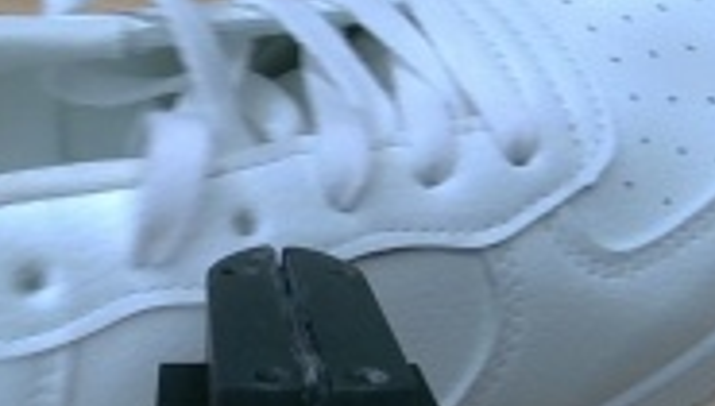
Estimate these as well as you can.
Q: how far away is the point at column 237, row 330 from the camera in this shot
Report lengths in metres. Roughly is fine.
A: It's roughly 0.09 metres from the lens.
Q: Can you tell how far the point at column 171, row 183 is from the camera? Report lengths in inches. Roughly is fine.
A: Approximately 4 inches.
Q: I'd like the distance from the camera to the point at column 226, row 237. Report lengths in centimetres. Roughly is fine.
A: Somewhere near 12 centimetres.
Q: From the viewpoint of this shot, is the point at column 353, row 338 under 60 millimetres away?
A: No
